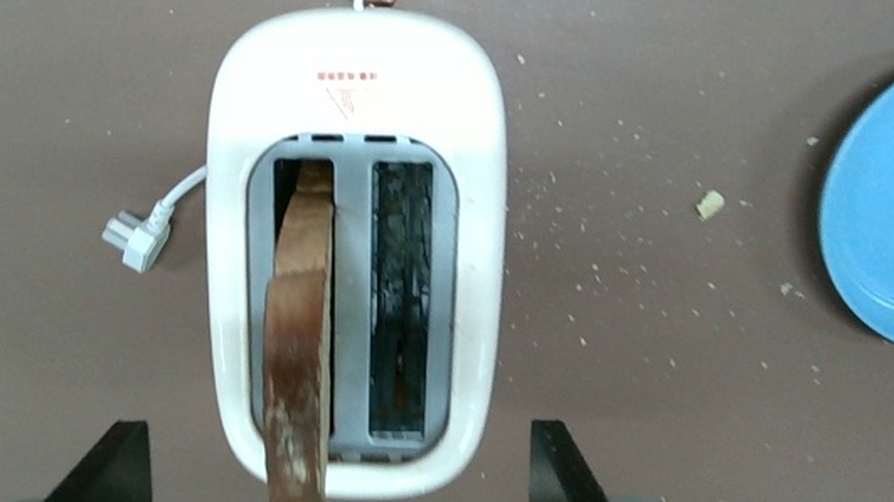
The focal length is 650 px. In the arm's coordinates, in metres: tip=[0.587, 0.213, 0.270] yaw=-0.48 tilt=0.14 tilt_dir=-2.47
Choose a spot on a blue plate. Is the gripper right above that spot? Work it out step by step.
Blue plate: at (869, 194)
Going straight down, the gripper lands at: (375, 270)
Gap right in the image ≈ 0.307 m
Gap up in the image ≈ -0.003 m
Image right, in the arm's axes = (cos(yaw), sin(yaw)) = (cos(-0.48), sin(-0.48)) = (0.887, -0.462)
Image up, in the arm's axes = (-sin(yaw), cos(yaw)) = (0.462, 0.887)
Move = gap right × image right + gap up × image up = 0.307 × (0.887, -0.462) + (-0.003) × (0.462, 0.887) = (0.271, -0.144) m
New position = tip + move = (0.587, 0.213) + (0.271, -0.144) = (0.858, 0.069) m
Distance to move = √(0.271² + (-0.144)²) = 0.307 m
Lined up (within 0.02 m)? 0.307 ≥ 0.02, so no
